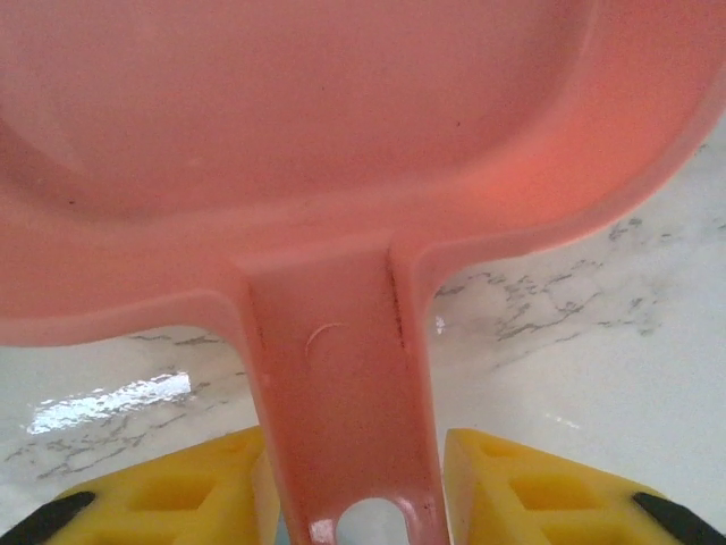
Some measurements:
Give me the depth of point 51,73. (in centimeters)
Estimated at 7.6cm.
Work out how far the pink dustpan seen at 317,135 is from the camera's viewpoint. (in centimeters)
8.7cm.
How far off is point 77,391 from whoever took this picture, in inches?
I'd estimate 3.8in.
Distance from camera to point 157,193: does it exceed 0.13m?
No
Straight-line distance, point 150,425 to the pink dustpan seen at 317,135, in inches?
I get 3.0in.
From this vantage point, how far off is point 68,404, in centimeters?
Roughly 9.8cm from the viewpoint.
